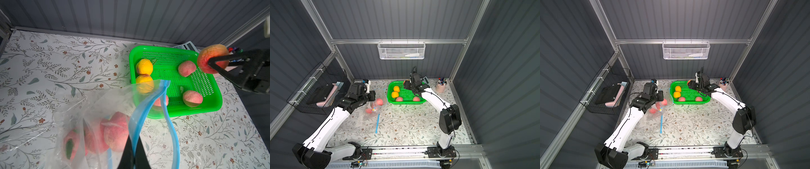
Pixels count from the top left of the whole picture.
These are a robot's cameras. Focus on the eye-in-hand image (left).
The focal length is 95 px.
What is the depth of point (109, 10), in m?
0.385
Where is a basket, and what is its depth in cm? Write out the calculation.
Pixel: (211, 108)
Edge pixels: (173, 48), (178, 116)
Span in the image = √((178 - 173)² + (116 - 48)²) = 68 px
Actual span ≈ 26.6 cm
Depth = focal length × actual span / span in the image = 95 × 26.6 / 68 = 37.2 cm
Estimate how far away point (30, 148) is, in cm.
26.2
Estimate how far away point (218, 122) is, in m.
0.457
